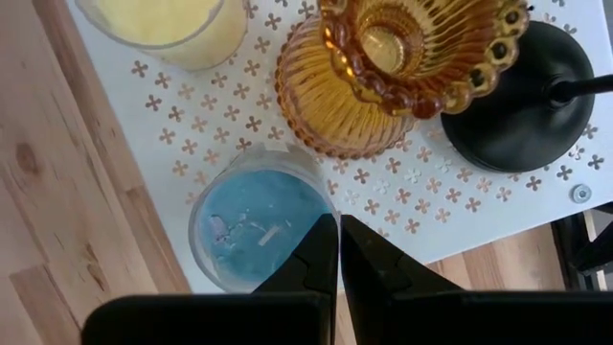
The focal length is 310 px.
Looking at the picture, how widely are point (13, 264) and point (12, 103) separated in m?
0.159

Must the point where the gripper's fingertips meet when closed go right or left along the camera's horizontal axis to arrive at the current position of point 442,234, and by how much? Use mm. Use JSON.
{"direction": "right", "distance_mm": 54}

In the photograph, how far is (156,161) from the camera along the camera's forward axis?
14.6 cm

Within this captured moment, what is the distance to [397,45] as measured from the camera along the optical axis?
3.33 inches

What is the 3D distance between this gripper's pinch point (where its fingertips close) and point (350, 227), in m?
0.017

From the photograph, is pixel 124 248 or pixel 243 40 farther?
pixel 124 248

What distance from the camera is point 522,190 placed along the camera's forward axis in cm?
15.3

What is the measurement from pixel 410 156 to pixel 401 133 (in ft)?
0.054

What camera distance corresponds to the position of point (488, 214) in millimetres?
154

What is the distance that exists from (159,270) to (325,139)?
0.892 ft

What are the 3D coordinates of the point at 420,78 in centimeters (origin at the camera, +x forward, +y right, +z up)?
(6.4, 2.2, 2.0)

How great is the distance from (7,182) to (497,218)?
41.3 cm

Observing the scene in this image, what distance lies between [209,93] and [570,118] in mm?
155

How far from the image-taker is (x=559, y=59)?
125 mm

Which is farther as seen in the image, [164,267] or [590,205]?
[164,267]

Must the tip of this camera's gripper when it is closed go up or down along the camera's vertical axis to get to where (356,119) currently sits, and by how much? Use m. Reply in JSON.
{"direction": "up", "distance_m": 0.040}

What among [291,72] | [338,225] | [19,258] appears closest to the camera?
[338,225]

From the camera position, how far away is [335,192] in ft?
0.495

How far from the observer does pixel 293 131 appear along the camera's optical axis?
145mm

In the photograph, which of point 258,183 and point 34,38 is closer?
point 258,183

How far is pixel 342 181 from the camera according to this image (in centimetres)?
15.0

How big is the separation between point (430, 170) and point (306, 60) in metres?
0.079

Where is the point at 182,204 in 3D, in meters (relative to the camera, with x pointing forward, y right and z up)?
(0.149, -0.062, -0.014)

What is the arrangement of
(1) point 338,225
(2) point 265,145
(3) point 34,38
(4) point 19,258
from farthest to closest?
(4) point 19,258 > (3) point 34,38 > (2) point 265,145 > (1) point 338,225

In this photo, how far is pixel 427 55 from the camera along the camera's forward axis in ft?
0.254

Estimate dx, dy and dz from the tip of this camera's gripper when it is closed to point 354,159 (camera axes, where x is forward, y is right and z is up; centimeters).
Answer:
(3.8, 0.9, 2.6)

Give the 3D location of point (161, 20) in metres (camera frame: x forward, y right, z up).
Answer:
(0.103, -0.051, 0.052)
